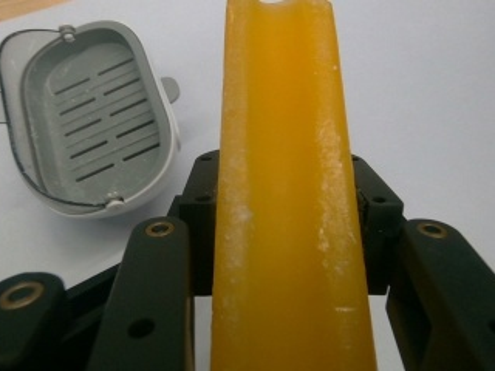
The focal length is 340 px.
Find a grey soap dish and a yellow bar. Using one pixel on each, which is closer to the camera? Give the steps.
Grey soap dish: pixel (81, 104), depth ≈ 21.6 cm
Yellow bar: pixel (290, 320), depth ≈ 6.7 cm
Compare the depths: 6.7 < 21.6
Answer: yellow bar
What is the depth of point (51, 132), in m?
0.211
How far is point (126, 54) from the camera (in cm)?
22.0
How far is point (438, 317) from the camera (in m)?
0.059
